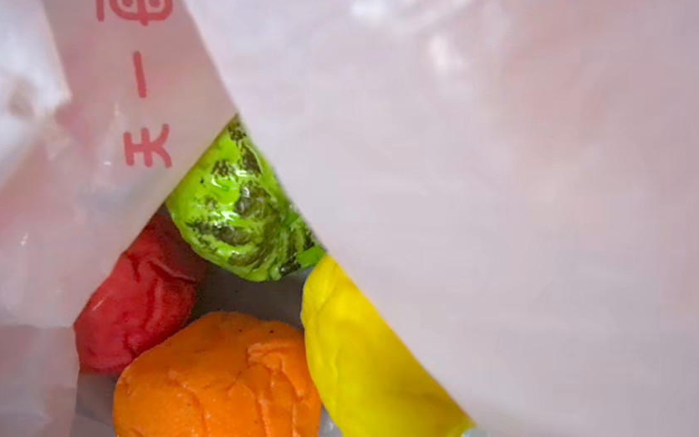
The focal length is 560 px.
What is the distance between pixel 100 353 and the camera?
22.3 cm

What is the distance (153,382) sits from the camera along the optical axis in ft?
0.639

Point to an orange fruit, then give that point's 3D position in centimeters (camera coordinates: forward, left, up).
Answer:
(213, 415), at (18.6, 4.5, -6.1)

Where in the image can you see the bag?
(604, 89)

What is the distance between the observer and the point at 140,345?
0.223 metres

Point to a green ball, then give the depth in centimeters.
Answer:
[241,210], 18.7 centimeters

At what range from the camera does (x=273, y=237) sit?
0.653 feet

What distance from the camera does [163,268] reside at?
22.5 cm

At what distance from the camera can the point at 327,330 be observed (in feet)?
0.531

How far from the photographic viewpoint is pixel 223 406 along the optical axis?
0.187 meters

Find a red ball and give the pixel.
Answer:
(140,298)

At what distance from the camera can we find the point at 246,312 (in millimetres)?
236
